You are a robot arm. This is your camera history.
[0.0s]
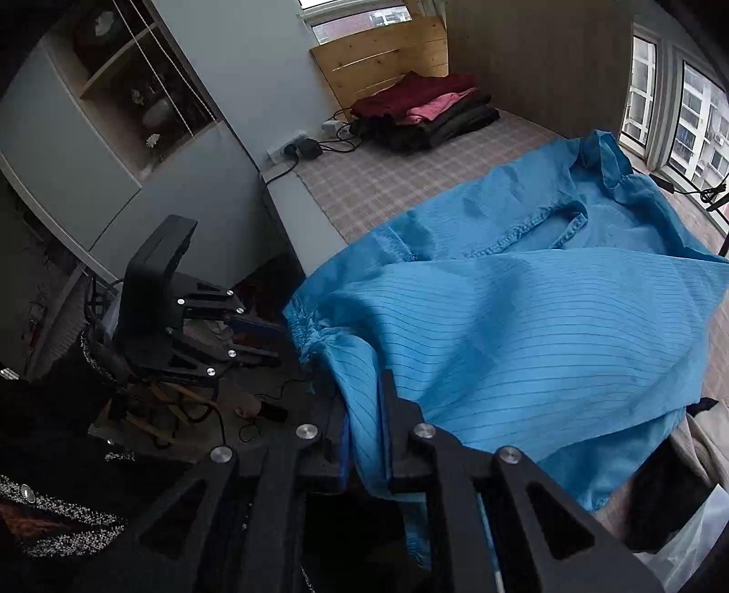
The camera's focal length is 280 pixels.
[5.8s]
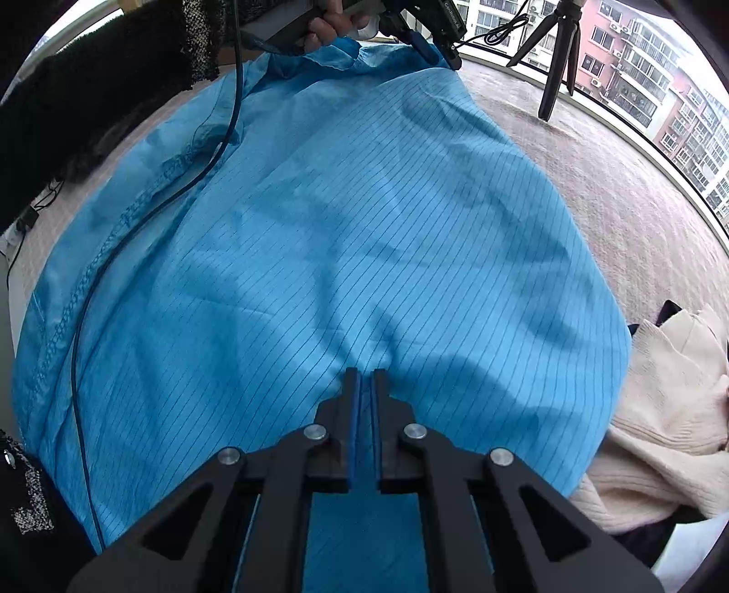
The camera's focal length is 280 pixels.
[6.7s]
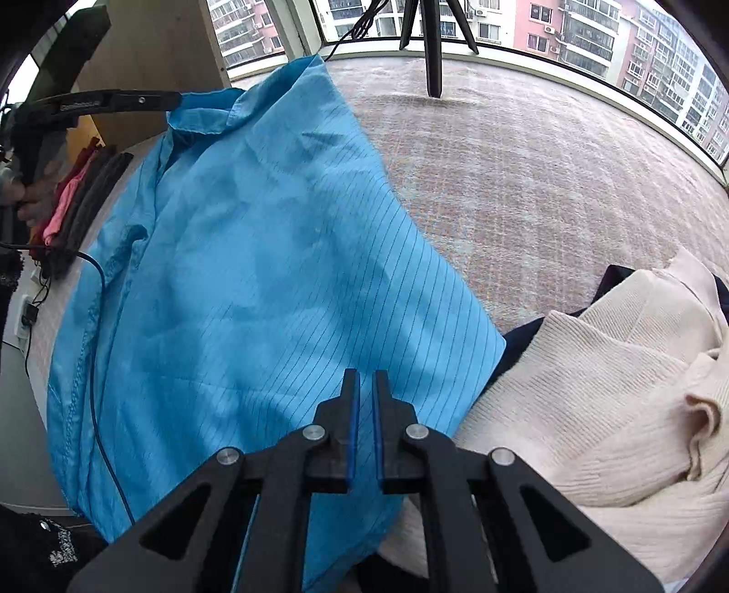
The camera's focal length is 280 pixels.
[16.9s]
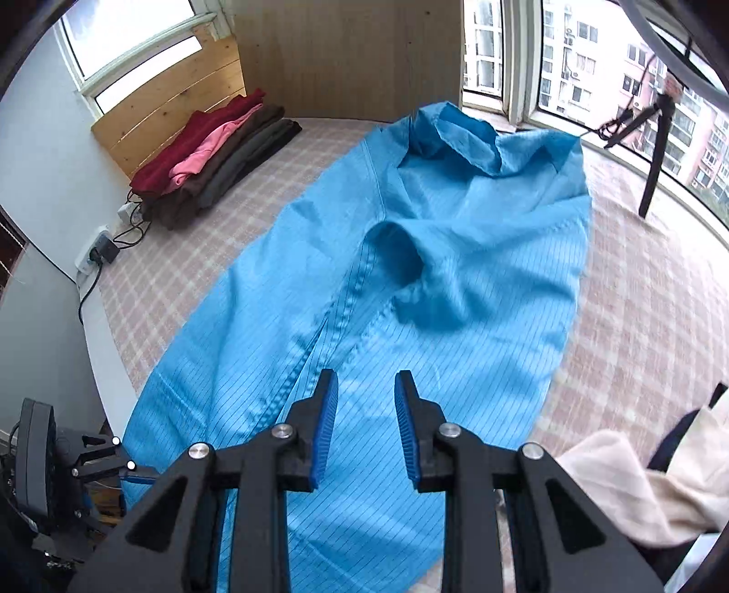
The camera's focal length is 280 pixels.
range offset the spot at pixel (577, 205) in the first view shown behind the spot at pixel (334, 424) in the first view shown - 21.7 cm
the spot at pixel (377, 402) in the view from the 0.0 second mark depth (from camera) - 10.2 cm
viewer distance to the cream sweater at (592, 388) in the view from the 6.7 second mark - 10.3 cm
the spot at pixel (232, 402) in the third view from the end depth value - 11.8 cm
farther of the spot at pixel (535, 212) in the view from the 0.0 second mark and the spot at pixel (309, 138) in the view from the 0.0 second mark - the spot at pixel (309, 138) in the view from the 0.0 second mark
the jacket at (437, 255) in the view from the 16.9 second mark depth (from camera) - 21.1 cm
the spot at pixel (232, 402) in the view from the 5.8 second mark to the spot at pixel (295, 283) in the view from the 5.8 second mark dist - 6.8 cm
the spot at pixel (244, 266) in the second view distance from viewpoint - 14.7 cm
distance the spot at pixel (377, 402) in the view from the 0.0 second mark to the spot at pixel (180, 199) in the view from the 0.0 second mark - 89.7 cm
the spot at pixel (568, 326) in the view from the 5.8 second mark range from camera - 12.0 cm
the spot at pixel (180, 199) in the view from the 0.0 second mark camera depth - 68.8 cm
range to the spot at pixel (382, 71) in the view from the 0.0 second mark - 60.1 cm
